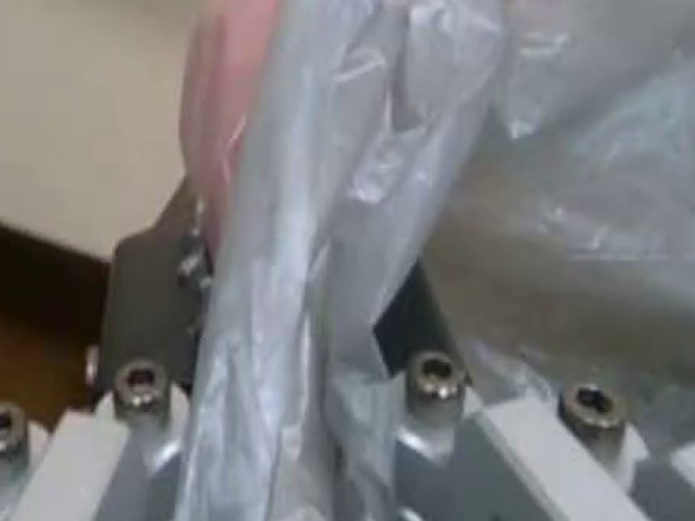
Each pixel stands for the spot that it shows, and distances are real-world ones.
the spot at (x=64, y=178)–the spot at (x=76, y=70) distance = 1.8 inches
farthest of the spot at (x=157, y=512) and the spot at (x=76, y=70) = the spot at (x=76, y=70)
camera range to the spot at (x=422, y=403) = 4.2 inches
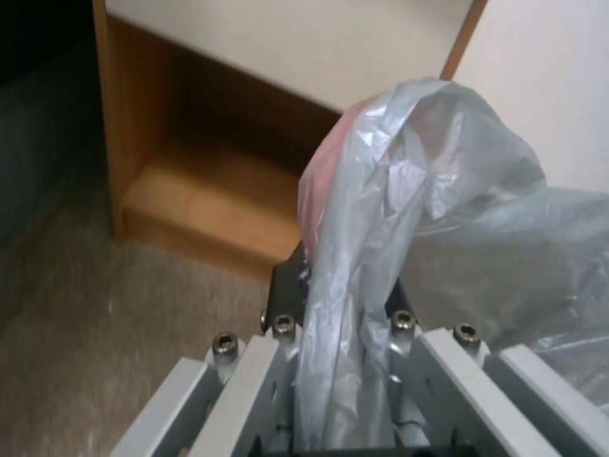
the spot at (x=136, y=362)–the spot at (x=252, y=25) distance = 13.7 inches
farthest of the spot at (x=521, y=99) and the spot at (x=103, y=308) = the spot at (x=521, y=99)
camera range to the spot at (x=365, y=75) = 13.5 inches
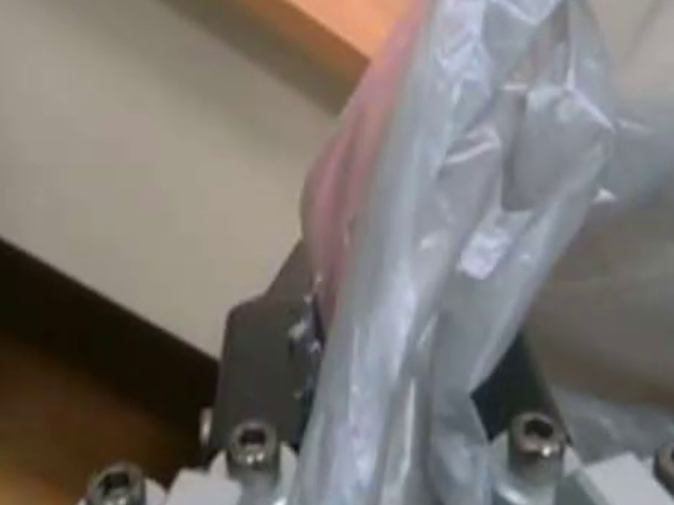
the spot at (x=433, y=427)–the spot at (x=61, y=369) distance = 23.2 inches
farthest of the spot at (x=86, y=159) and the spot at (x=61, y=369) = the spot at (x=61, y=369)
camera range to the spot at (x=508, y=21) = 4.7 inches
